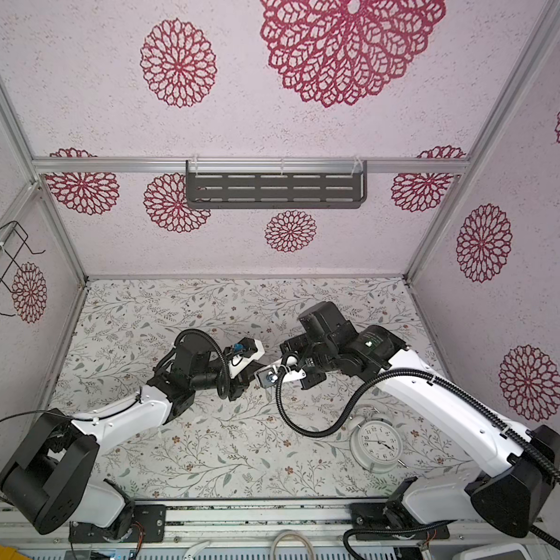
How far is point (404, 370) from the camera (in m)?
0.49
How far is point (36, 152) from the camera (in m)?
0.93
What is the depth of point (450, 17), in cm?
72.2
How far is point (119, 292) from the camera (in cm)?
119.9
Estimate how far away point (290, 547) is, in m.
0.73
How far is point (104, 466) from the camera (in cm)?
83.5
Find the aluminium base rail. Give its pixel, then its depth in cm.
(198, 524), 77.0 cm
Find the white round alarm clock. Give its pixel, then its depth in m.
(376, 445), 0.826 m
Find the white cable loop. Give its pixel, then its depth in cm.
(274, 542), 72.0 cm
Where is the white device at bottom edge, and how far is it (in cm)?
(511, 551), 68.7 cm
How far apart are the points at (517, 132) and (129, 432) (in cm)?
107.3
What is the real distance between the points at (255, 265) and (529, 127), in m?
0.80
